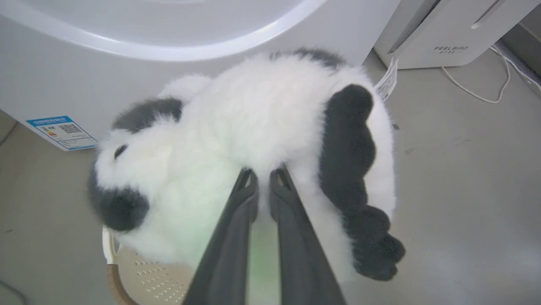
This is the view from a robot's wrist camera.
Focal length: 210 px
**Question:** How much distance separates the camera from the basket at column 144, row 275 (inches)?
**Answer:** It's roughly 10.8 inches from the lens.

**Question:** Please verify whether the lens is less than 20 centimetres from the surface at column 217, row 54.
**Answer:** No.

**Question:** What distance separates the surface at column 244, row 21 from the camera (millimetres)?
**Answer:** The camera is 287 millimetres from the surface at column 244, row 21.

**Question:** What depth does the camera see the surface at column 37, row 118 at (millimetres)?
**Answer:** Somewhere near 330 millimetres.

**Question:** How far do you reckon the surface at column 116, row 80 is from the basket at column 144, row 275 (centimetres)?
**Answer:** Just about 28.1 centimetres.

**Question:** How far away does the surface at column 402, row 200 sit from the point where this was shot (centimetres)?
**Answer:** 47.5 centimetres.

